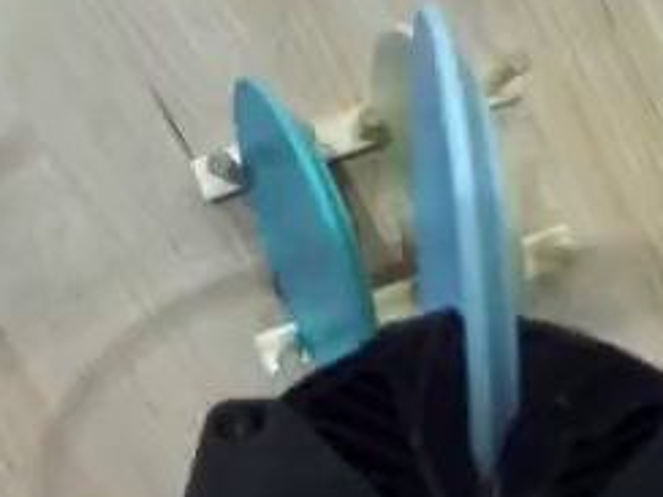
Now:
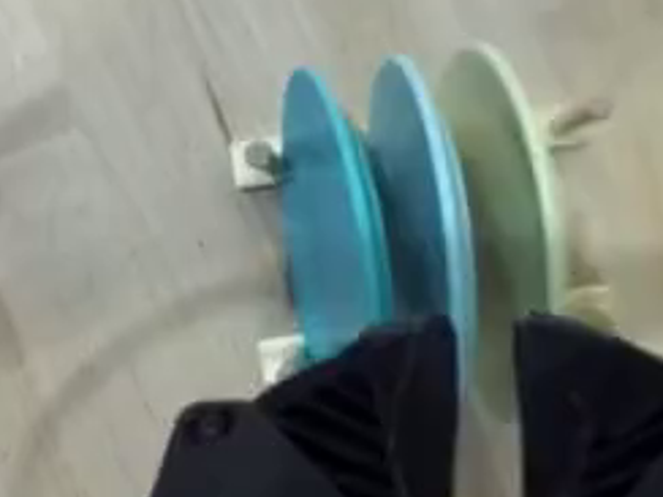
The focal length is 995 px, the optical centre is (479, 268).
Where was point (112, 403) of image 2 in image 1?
[115, 407]
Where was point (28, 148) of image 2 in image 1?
[0, 182]
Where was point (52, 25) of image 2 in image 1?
[5, 65]
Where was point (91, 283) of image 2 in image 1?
[78, 299]
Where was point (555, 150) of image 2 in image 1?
[492, 111]
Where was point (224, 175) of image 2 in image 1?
[189, 184]
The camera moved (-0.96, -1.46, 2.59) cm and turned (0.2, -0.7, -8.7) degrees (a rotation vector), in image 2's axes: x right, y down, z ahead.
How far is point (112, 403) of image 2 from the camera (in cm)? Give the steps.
Match in image 1: (115, 407)
Lens distortion: small
Without the rotation = (115, 407) rotated by (-0.2, 0.7, 8.7) degrees = (112, 354)
Shift in y = 354 - 403 = -49 px
Pixels from centre = 354 - 268 = 86 px
Depth = (focal length · move down - pixels from centre · move ahead) / shift = (995 · (-1.46) - 86 · 2.59) / (-49) = (-1452.7 - 222.74) / (-49) = -1675.44 / (-49) = 34.2 cm
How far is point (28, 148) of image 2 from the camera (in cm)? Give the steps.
Match in image 1: (0, 182)
Lens distortion: small
Without the rotation = (0, 182) rotated by (-0.2, 0.7, 8.7) degrees = (33, 116)
Shift in y = 116 - 148 = -32 px
Pixels from centre = 116 - 268 = -152 px
Depth = (focal length · move down - pixels from centre · move ahead) / shift = (995 · (-1.46) - (-152) · 2.59) / (-32) = (-1452.7 - (-393.68)) / (-32) = -1059.02 / (-32) = 33.1 cm
